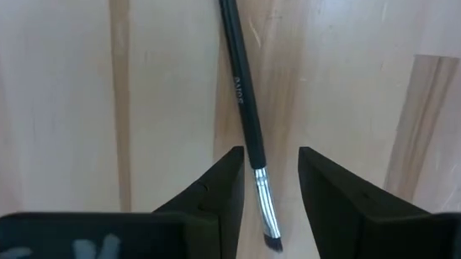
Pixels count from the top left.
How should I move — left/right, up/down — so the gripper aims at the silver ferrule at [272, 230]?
0.1 in to the right / 2.0 in down.
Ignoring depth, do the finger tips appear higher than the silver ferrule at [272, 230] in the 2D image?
Yes.
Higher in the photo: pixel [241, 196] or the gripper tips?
The gripper tips.
